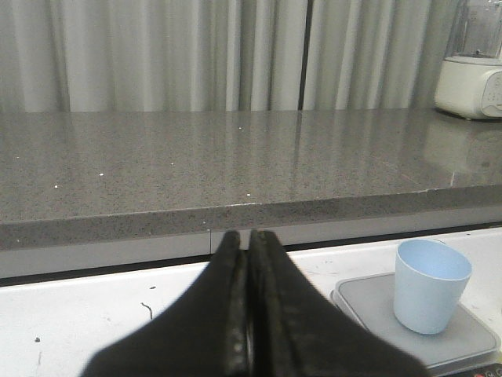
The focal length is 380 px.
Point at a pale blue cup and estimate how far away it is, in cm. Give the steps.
Location: (426, 298)
Edges: (405, 325), (442, 243)
Apparent span = √((442 − 405)² + (325 − 243)²) = 90 px
Physical span ≈ 10.2 cm
Depth = focal length × physical span / apparent span = 380 × 10.2 / 90 = 43.1 cm
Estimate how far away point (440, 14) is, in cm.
124.1
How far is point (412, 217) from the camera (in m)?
0.687
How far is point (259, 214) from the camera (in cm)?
59.3
